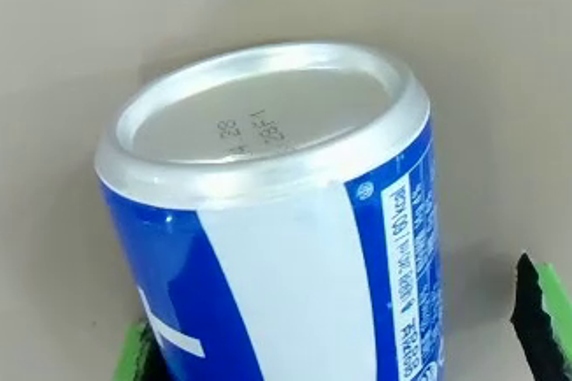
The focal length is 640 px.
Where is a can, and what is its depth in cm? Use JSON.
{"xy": [265, 174], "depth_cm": 7.4}
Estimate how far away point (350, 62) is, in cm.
10.1
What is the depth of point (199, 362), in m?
0.088
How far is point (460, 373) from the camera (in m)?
0.158
